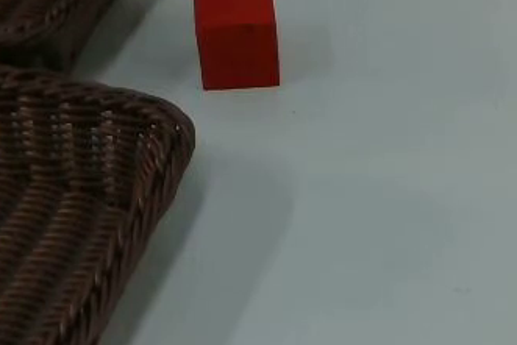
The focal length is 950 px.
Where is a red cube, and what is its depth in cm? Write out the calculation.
Pixel: (233, 7)
Edges: (197, 35), (275, 30)
Span in pixels = √((275 - 197)² + (35 - 30)²) = 78 px
Physical span ≈ 4.6 cm
Distance from the camera = focal length · physical span / span in pixels = 950 · 4.6 / 78 = 56.0 cm
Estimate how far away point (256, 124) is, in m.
0.578
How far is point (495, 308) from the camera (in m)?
0.484
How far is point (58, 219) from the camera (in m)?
0.509
